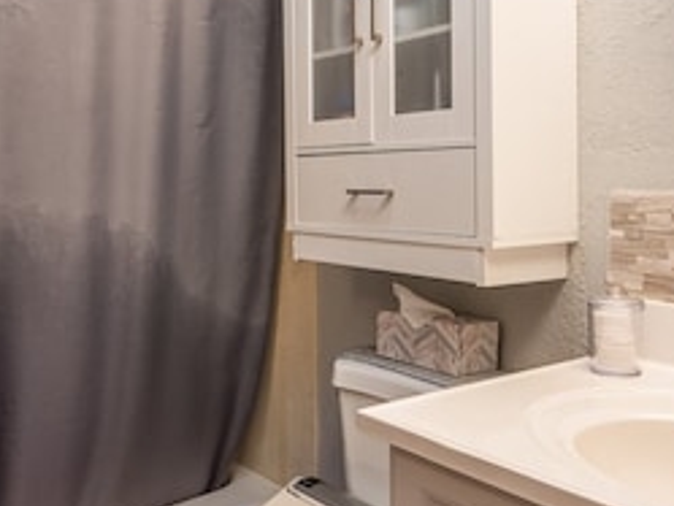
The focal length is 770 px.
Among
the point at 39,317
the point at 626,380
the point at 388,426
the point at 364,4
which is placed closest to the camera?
the point at 388,426

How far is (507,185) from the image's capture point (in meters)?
1.23

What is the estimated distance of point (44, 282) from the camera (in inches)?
66.8

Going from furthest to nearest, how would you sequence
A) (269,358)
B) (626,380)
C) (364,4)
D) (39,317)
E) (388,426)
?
(269,358) → (39,317) → (364,4) → (626,380) → (388,426)

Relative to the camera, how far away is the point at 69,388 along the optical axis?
1.75m

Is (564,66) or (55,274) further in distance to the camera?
(55,274)

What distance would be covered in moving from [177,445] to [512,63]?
49.3 inches

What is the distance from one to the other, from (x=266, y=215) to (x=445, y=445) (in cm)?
121

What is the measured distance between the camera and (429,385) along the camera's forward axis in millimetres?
1431

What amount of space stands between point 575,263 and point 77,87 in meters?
1.12

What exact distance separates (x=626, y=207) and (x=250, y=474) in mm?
1305

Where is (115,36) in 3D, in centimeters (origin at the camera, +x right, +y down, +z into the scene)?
(-51, -50, 173)

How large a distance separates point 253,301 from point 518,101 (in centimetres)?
100

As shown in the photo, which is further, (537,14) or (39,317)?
(39,317)

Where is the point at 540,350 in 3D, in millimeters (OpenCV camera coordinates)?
(368, 172, 1433)

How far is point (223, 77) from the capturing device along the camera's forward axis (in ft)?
6.23

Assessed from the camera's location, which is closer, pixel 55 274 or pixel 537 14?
pixel 537 14

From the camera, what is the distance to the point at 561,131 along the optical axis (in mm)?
1291

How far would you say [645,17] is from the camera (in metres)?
1.22

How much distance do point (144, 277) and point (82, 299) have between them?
152mm

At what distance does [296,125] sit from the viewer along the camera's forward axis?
161 cm

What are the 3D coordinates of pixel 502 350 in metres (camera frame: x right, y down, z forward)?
(0.31, 0.18, 1.50)

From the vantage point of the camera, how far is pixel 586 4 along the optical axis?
129 cm
